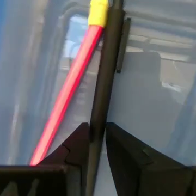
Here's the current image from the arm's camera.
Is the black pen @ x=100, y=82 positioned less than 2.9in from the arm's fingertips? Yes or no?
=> Yes
